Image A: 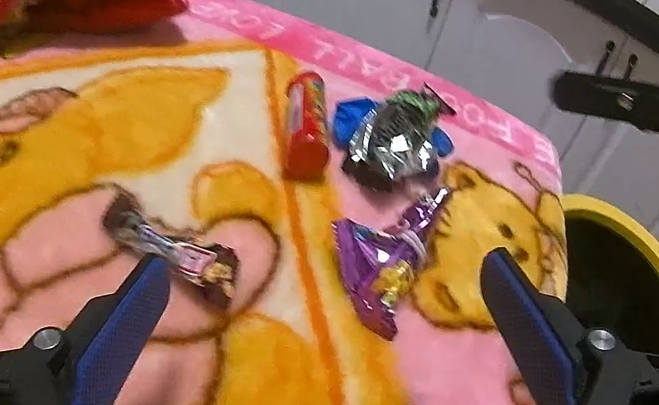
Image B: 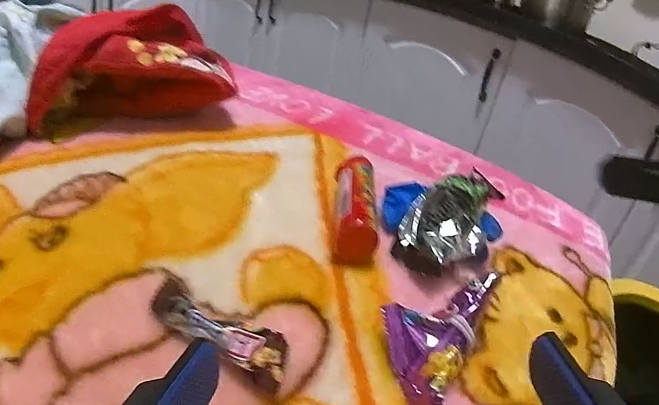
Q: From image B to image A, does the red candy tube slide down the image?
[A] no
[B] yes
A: A
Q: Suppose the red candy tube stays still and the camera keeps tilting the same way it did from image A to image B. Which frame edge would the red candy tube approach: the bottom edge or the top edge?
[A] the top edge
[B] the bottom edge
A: B
